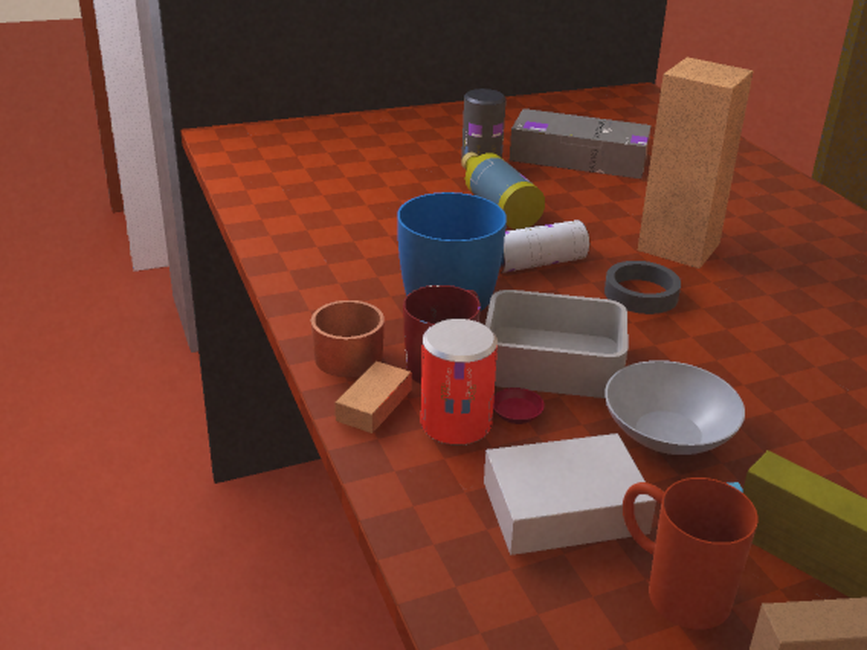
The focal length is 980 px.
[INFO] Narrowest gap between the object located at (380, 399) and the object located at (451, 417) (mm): 32 mm
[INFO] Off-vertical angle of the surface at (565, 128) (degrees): 88°
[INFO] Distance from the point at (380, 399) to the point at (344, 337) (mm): 88 mm
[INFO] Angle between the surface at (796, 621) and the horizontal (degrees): 0°
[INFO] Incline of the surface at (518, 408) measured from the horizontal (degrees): 1°
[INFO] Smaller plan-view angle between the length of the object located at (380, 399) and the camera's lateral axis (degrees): 63°
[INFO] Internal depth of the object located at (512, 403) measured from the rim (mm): 8 mm
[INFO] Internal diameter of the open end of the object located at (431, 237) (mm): 127 mm
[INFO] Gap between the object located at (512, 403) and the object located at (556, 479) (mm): 74 mm
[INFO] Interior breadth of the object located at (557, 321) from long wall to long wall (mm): 109 mm
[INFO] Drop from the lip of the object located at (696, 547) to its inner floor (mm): 94 mm
